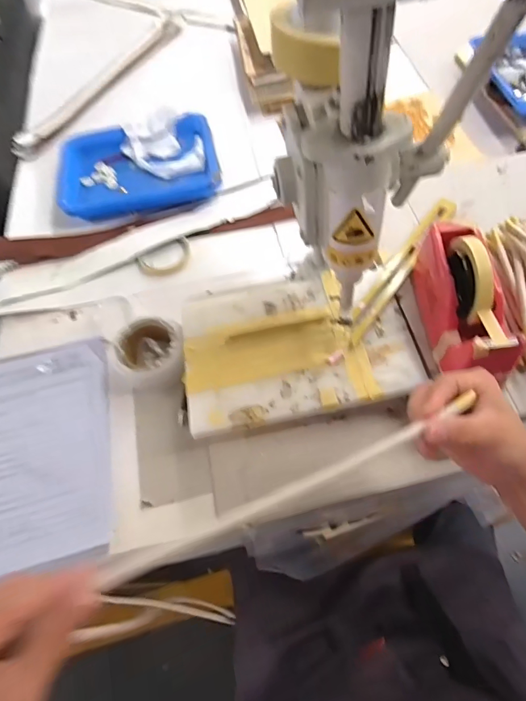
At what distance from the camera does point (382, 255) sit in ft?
1.966

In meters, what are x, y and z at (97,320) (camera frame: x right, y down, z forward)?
(-0.248, -0.044, 0.665)

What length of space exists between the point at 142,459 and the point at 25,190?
1.865 ft

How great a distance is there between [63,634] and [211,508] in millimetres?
257

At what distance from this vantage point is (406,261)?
57.1 cm

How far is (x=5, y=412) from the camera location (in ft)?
1.976

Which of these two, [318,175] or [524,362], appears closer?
[318,175]

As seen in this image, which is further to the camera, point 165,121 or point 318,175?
point 165,121

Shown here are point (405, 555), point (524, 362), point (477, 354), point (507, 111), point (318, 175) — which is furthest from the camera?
point (507, 111)

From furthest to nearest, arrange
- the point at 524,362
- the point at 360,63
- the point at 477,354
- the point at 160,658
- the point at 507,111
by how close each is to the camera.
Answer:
the point at 507,111 → the point at 160,658 → the point at 524,362 → the point at 477,354 → the point at 360,63

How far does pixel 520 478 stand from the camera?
0.318m

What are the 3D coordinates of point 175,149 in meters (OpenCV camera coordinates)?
(-0.161, -0.382, 0.824)

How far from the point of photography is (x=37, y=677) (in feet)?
0.804

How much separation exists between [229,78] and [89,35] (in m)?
0.397

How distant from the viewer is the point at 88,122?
2.968 feet

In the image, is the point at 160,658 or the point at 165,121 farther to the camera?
the point at 165,121

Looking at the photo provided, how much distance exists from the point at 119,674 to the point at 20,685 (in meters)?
0.340

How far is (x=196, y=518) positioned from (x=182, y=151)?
65.7 cm

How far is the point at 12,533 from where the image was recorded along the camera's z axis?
0.514m

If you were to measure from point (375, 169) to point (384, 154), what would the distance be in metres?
0.012

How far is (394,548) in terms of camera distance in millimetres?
761

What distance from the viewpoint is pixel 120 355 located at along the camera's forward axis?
0.576 m

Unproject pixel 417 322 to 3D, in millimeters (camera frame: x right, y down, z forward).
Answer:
(209, -37, 528)
